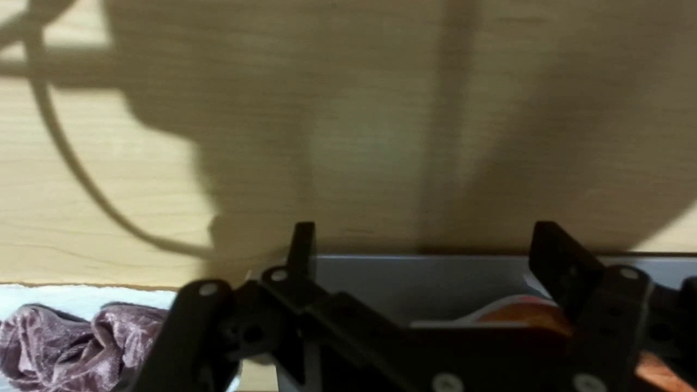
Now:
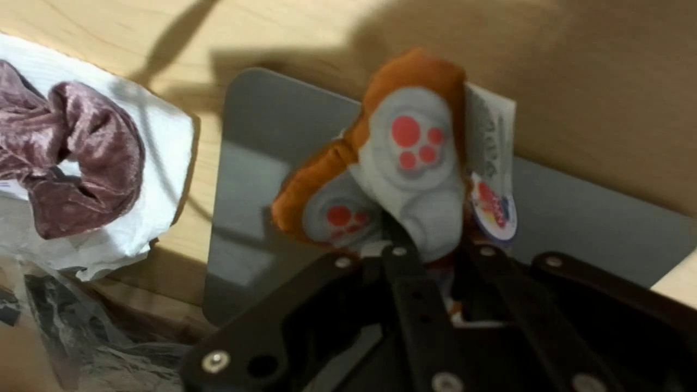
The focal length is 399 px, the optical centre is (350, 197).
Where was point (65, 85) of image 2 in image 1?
[105, 313]
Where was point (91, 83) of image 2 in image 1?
[128, 300]
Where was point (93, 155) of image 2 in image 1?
hidden
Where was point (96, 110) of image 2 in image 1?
[143, 330]
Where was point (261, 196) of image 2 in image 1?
hidden
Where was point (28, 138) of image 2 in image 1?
[87, 372]
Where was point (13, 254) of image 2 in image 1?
out of view
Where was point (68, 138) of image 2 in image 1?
[123, 358]
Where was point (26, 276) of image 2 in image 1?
out of view
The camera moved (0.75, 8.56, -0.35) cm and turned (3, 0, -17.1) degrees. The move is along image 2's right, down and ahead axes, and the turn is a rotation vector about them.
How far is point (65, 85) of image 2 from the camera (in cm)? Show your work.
Match in image 1: (105, 313)
Lens distortion: small
Corrected for the turn = (105, 313) rotated by (-3, 0, 17.1) degrees = (75, 257)
Shift in y = 257 - 85 = 172 px
Pixels from centre = 257 - 197 = 60 px
Depth = (focal length × move down - pixels from centre × move ahead) / shift = (399 × 8.56 - 60 × (-0.35)) / 172 = (3415.44 - (-21)) / 172 = 3436.44 / 172 = 20.0 cm
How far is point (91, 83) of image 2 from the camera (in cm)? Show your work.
Match in image 1: (128, 300)
Lens distortion: small
Corrected for the turn = (128, 300) rotated by (-3, 0, 17.1) degrees = (102, 251)
Shift in y = 251 - 83 = 168 px
Pixels from centre = 251 - 197 = 54 px
Depth = (focal length × move down - pixels from centre × move ahead) / shift = (399 × 8.56 - 54 × (-0.35)) / 168 = (3415.44 - (-18.9)) / 168 = 3434.34 / 168 = 20.4 cm
